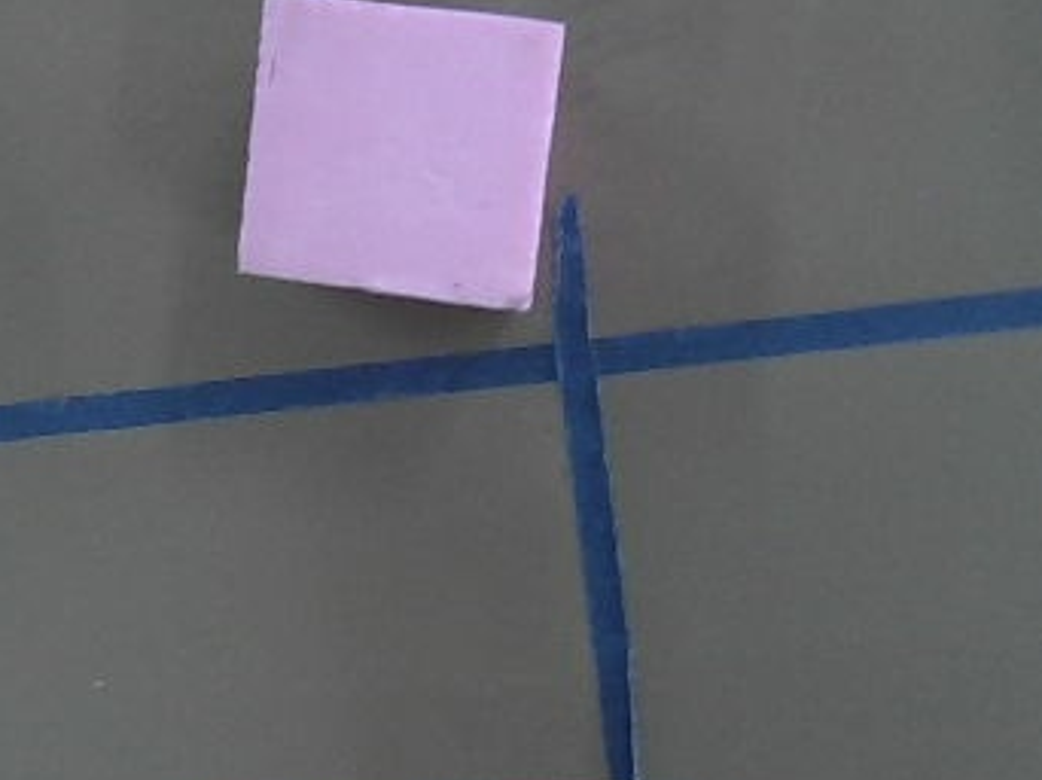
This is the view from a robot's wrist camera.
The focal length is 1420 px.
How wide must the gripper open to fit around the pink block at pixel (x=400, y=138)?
I'd say 2.4 in.
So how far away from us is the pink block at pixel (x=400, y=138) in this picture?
The pink block at pixel (x=400, y=138) sits about 11.5 in away.
